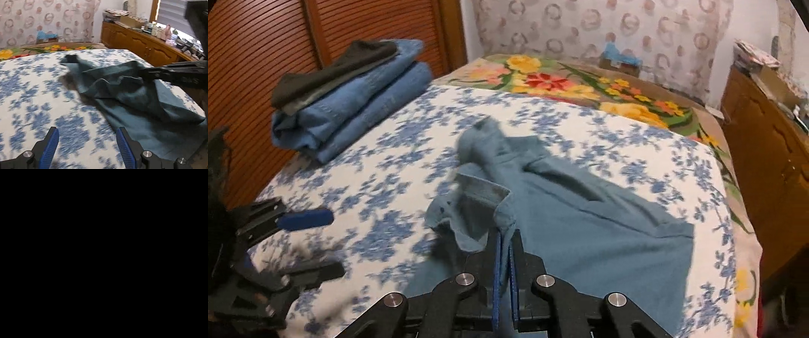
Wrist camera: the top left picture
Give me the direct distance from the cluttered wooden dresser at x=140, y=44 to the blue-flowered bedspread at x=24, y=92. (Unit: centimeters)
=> Around 156.8 centimeters
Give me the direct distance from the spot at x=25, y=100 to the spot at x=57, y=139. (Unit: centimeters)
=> Around 12.8 centimeters
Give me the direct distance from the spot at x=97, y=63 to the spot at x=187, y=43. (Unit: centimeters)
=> Around 135.6 centimeters
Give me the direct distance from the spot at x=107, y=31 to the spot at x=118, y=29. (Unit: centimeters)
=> Around 30.3 centimeters
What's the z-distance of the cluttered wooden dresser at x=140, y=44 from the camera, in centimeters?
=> Around 153.1 centimeters
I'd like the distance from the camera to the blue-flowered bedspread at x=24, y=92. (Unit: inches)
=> Around 7.8 inches
